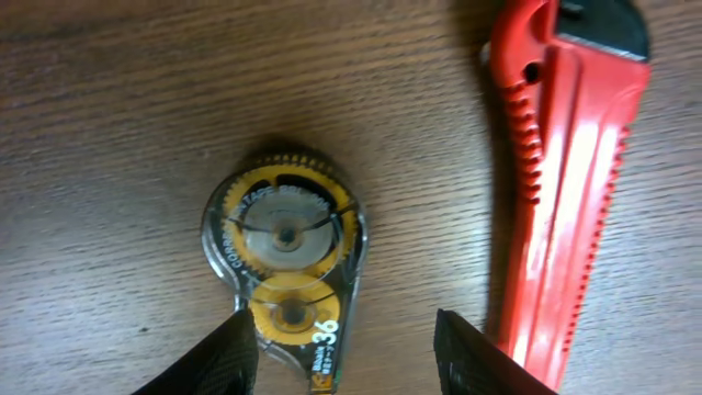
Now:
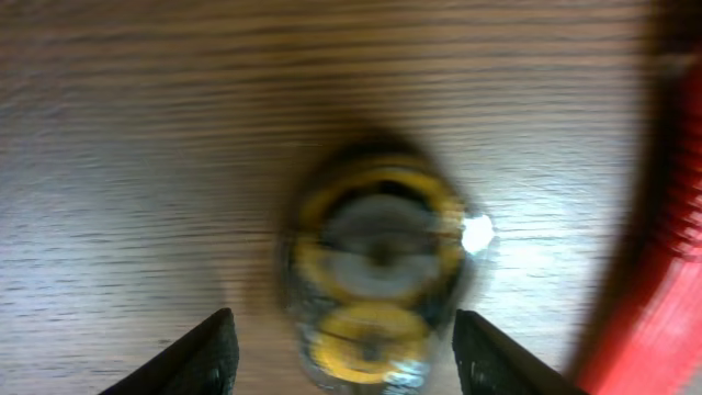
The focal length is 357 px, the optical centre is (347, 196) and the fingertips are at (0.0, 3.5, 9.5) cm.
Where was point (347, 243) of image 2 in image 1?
[260, 225]
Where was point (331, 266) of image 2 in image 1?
[251, 245]
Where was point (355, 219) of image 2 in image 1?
[264, 206]
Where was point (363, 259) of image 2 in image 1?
[276, 238]
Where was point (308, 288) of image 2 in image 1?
[236, 265]
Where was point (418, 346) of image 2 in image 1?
[333, 308]
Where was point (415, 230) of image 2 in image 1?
[312, 210]
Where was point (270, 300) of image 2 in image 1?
[217, 283]
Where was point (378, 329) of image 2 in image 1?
[297, 295]
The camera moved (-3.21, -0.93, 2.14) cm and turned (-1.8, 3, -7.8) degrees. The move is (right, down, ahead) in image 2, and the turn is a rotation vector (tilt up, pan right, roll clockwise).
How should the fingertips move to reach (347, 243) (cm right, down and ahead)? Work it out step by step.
Same point in image 1: (260, 225)
Lens distortion: small
With the camera's turn undone = (260, 225) rotated by (1.8, -3, 7.8) degrees = (238, 201)
Disparity in x = 238 - 347 = -109 px
Pixels from centre = 238 - 347 = -109 px
Depth = (focal length * move right - pixels from centre * move ahead) / disparity = (357 * (-3.21) - (-109) * 2.14) / (-109) = (-1145.97 - (-233.26)) / (-109) = -912.71 / (-109) = 8.4 cm
Right of the camera = (x - centre x) * depth / focal length = (347 - 347) * 8.4 / 357 = 0.0 cm
Down from the camera = (y - centre y) * depth / focal length = (243 - 196) * 8.4 / 357 = 1.1 cm
From the fingertips = (right, down, depth) - fingertips = (0.0, 1.1, 8.4) - (0.0, 3.5, 9.5) = (0.0, -2.4, -1.1) cm
Between the fingers? no
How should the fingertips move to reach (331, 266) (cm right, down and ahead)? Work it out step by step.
Same point in image 1: (251, 245)
Lens distortion: small
With the camera's turn undone = (251, 245) rotated by (1.8, -3, 7.8) degrees = (226, 219)
Disparity in x = 226 - 331 = -105 px
Pixels from centre = 226 - 347 = -121 px
Depth = (focal length * move right - pixels from centre * move ahead) / disparity = (357 * (-3.21) - (-121) * 2.14) / (-105) = (-1145.97 - (-258.94)) / (-105) = -887.03 / (-105) = 8.4 cm
Right of the camera = (x - centre x) * depth / focal length = (331 - 347) * 8.4 / 357 = -0.4 cm
Down from the camera = (y - centre y) * depth / focal length = (266 - 196) * 8.4 / 357 = 1.6 cm
From the fingertips = (right, down, depth) - fingertips = (-0.4, 1.6, 8.4) - (0.0, 3.5, 9.5) = (-0.4, -1.9, -1.1) cm
Between the fingers? no
